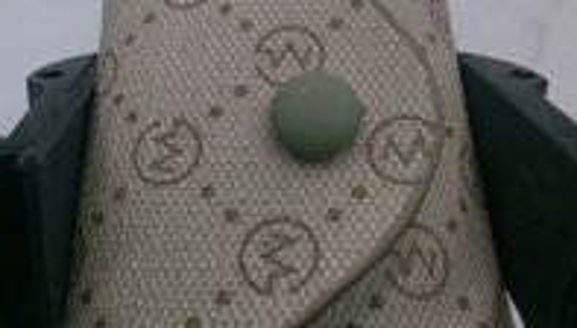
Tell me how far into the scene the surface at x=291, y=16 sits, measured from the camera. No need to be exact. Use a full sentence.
In this image, the depth of the surface at x=291, y=16 is roughly 71 millimeters.
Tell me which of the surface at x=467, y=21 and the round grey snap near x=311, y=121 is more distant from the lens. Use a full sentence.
For the surface at x=467, y=21 versus the round grey snap near x=311, y=121, the deeper object is the surface at x=467, y=21.
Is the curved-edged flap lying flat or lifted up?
The flap is lying flat against the item.
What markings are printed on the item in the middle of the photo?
Circled letter-like symbols and dots
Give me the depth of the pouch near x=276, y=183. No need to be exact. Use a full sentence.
The pouch near x=276, y=183 is at a depth of 66 millimeters.
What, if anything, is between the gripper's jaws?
A beige patterned item with a curved flap and a round button is between the jaws.
